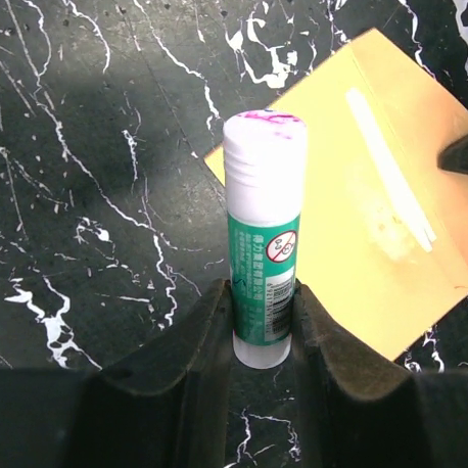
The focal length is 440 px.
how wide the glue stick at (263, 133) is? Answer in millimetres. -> roughly 18 mm
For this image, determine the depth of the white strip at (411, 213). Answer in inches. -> Close to 12.3 in.
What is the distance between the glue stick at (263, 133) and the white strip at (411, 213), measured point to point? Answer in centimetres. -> Roughly 23.6 cm in a straight line.
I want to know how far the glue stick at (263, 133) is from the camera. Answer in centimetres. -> Roughly 9.9 cm from the viewpoint.
